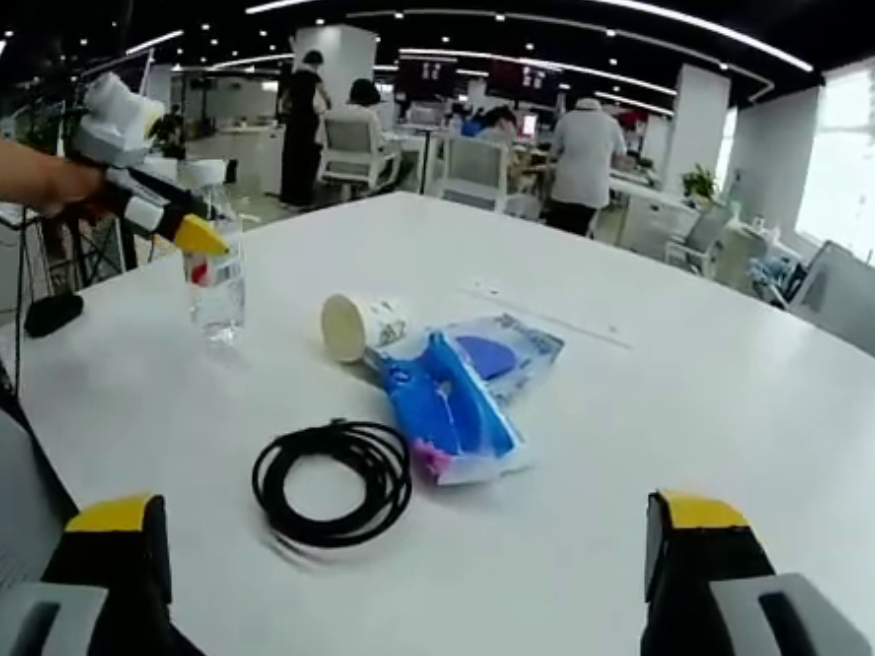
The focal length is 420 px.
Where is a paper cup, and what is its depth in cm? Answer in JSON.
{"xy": [359, 324], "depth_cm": 41.2}
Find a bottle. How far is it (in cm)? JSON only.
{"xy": [219, 290], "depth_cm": 36.6}
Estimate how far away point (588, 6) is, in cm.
367.0
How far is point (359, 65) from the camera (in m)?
5.301
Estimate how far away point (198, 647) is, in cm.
16.0
